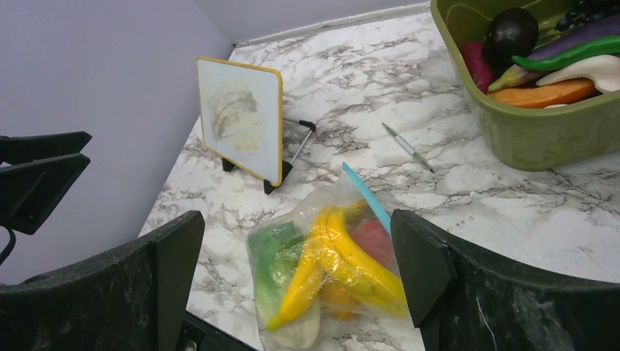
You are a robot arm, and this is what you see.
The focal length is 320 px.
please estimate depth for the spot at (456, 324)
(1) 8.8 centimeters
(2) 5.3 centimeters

(1) 8.8 centimeters

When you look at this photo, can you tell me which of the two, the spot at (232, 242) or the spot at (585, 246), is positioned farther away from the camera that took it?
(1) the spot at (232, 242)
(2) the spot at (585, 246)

(1) the spot at (232, 242)

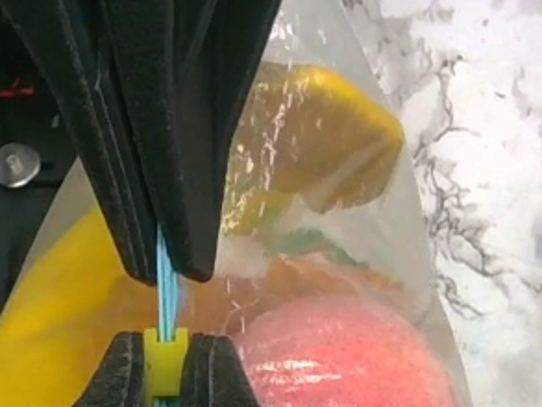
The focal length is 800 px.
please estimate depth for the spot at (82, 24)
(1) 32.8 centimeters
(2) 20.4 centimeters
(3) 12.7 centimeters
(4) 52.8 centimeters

(3) 12.7 centimeters

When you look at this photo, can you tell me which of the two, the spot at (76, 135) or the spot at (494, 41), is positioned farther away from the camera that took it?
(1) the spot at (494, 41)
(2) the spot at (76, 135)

(1) the spot at (494, 41)

